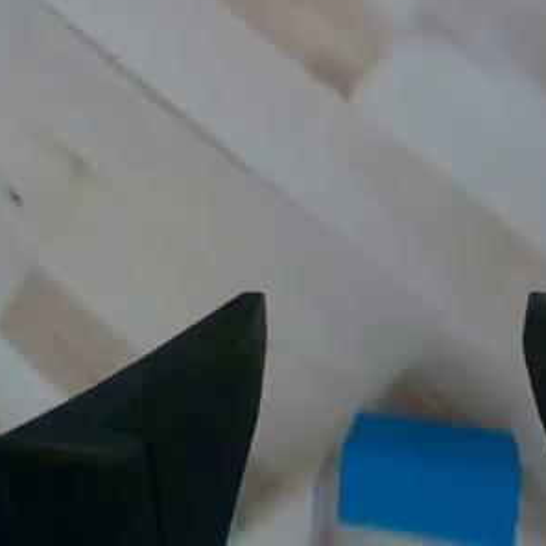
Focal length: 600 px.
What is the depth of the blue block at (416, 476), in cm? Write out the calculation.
Real size ≈ 6.0 cm
Endpoints: (342, 464), (518, 494)
Apparent size = √((518 - 342)² + (494 - 464)²) = 179 px
Distance from the camera = focal length × real size / apparent size = 600 × 6.0 / 179 = 20.1 cm
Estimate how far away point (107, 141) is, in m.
0.250
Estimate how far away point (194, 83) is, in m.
0.240
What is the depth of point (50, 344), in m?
0.264
